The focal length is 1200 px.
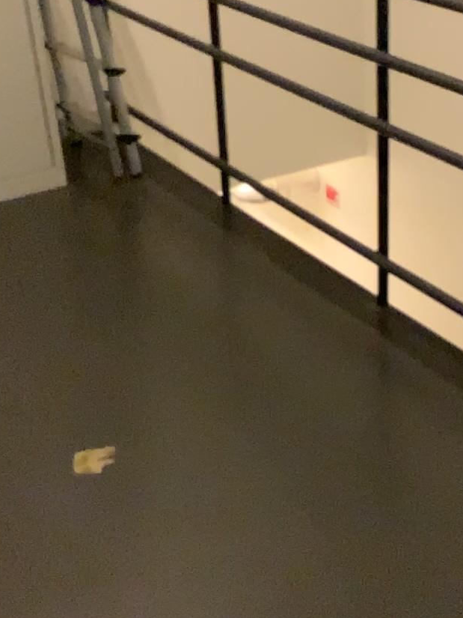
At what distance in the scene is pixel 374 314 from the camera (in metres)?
3.12

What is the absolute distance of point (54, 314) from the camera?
3.37 meters

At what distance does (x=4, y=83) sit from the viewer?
159 inches

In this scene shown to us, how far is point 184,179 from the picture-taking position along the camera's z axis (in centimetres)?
433

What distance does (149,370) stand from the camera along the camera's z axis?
3041mm

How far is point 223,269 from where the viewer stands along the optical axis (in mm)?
3560

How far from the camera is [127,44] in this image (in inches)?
184

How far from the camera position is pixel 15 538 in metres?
2.47

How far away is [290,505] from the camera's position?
2.49 meters
